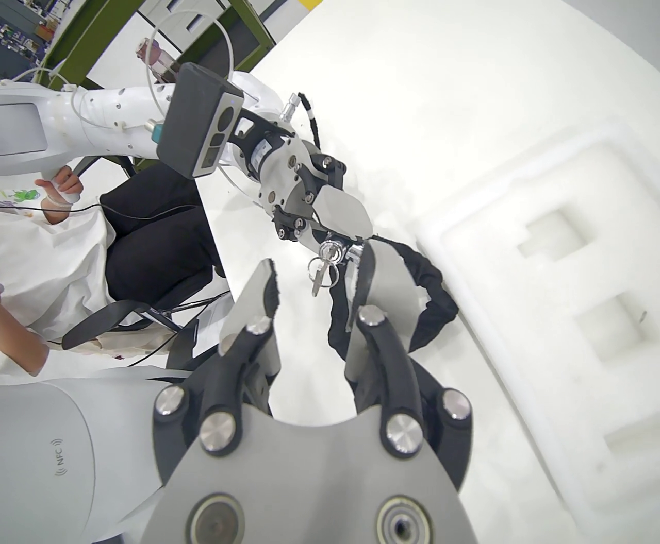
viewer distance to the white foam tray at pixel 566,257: 20.0 cm.
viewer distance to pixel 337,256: 17.7 cm.
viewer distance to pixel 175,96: 15.1 cm.
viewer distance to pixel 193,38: 139.4 cm.
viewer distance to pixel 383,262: 10.3 cm.
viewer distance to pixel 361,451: 5.6 cm.
